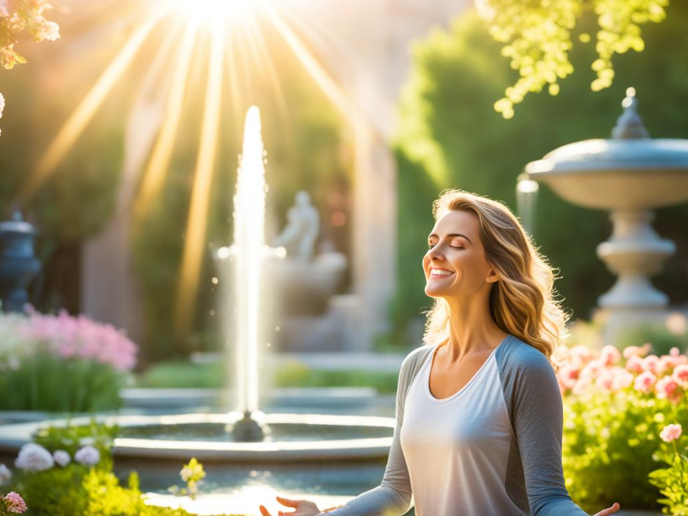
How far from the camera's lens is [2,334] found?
9729mm

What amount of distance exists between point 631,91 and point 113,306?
14.7 meters

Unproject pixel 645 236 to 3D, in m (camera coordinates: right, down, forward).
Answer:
(3.09, -0.22, 11.33)

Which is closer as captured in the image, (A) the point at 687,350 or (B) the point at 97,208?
(A) the point at 687,350

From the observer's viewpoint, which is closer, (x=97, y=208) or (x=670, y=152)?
(x=670, y=152)

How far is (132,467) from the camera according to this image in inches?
214

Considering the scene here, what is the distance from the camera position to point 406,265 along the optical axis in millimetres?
22690

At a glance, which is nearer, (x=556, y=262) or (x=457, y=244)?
(x=457, y=244)

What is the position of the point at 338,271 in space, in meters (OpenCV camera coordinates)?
(-0.11, 0.27, 21.52)

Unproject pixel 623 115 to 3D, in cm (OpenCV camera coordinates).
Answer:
(282, -143, 1111)

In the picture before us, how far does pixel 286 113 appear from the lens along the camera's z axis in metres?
29.5

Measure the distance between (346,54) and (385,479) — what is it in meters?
21.7

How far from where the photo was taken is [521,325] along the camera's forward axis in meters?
2.73

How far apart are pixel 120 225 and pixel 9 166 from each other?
472 centimetres

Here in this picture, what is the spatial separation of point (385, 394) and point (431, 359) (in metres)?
11.4

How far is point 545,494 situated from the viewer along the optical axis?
8.06 feet

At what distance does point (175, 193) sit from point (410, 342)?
5643 millimetres

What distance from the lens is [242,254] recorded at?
8.72 meters

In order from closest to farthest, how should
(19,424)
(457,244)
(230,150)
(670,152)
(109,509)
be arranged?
(457,244), (109,509), (19,424), (670,152), (230,150)

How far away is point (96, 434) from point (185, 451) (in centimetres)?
83

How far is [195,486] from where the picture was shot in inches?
194

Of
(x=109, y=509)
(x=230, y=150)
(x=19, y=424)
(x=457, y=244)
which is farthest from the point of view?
(x=230, y=150)

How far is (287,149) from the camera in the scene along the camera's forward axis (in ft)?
93.1
